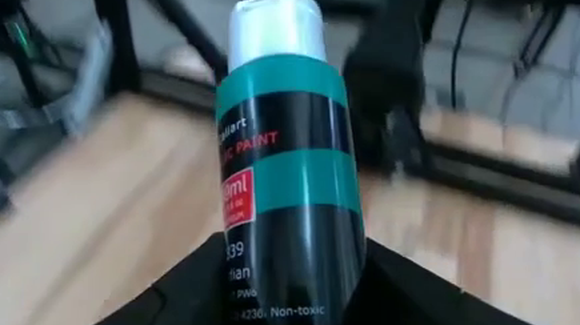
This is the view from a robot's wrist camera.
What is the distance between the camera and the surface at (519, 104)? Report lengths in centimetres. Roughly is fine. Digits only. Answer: 230
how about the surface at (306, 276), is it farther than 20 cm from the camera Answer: No
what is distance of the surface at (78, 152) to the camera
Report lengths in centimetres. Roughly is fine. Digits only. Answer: 54
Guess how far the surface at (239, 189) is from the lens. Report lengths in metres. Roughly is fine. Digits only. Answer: 0.09
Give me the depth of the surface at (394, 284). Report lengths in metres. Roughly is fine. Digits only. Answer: 0.08
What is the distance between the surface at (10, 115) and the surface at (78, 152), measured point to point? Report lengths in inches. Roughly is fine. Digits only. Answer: 56
